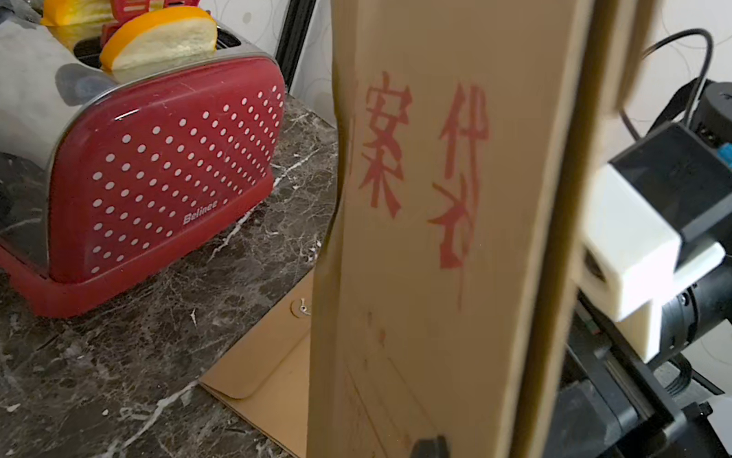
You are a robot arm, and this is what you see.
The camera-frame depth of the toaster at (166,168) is 42.6 cm.
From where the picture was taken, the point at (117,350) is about 44.3 cm away.
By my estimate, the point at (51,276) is 42.2 cm from the camera.
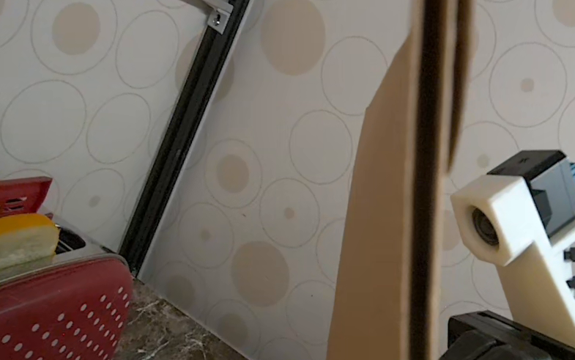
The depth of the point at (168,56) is 80.2 cm.
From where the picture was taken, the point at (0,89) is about 63.0 cm away.
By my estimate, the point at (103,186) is 82.3 cm from the camera.
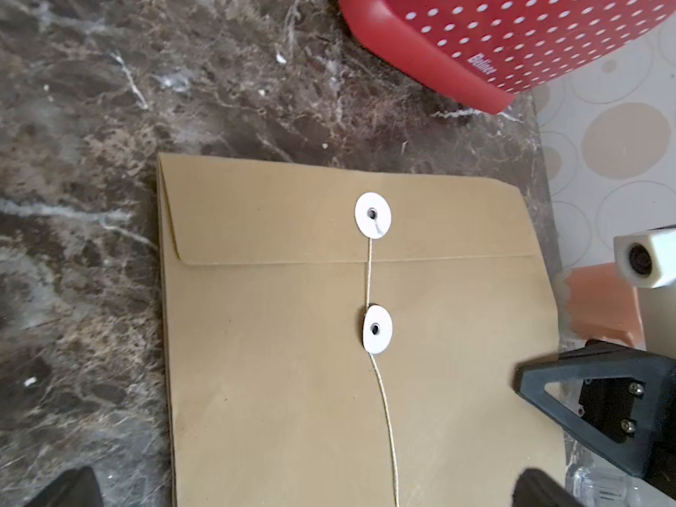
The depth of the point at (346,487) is 20.6 cm.
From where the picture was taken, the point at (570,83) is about 71.8 cm away.
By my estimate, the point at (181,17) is 20.6 cm from the camera.
